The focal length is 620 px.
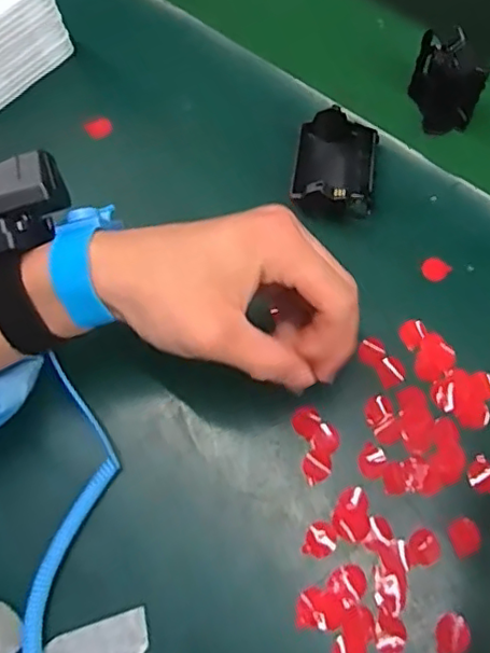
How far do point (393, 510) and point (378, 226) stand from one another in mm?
165

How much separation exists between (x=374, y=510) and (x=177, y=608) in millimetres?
107

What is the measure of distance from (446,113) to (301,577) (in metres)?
0.321

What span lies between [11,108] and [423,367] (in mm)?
354

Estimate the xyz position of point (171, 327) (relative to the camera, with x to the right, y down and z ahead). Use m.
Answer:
(-0.031, -0.004, 0.299)

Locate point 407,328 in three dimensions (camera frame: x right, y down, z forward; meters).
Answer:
(0.103, -0.002, 0.388)

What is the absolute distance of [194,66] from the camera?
1.495 ft

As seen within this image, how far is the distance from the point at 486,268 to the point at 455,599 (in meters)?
0.185

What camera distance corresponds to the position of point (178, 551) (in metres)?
0.366

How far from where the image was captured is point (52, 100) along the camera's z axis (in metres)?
0.469

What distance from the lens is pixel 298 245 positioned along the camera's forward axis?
0.284 meters

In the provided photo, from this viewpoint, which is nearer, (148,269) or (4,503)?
(148,269)

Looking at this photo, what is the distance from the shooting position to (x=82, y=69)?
47.6 centimetres

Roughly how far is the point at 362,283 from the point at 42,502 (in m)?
0.214

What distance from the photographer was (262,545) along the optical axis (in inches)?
14.31

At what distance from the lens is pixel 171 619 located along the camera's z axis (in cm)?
35.7

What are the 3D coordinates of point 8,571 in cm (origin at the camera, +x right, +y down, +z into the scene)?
(-11.3, 11.3, 37.6)

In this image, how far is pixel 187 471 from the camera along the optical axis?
1.242 ft

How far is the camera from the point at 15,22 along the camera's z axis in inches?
16.87
